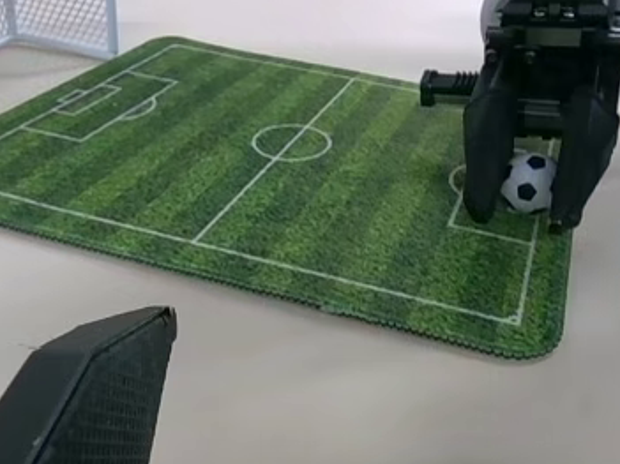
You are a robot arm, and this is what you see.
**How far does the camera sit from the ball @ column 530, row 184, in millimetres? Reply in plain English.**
Looking through the camera, the ball @ column 530, row 184 is about 252 mm away.

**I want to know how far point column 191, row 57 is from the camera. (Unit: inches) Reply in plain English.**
Measured from the camera, point column 191, row 57 is 15.1 in away.

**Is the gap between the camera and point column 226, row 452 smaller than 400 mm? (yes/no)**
yes

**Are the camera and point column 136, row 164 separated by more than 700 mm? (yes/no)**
no

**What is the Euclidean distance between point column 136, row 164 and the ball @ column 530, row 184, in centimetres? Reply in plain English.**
Point column 136, row 164 and the ball @ column 530, row 184 are 14.8 cm apart.

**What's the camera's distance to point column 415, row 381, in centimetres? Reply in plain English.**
In camera coordinates, point column 415, row 381 has a depth of 17.9 cm.

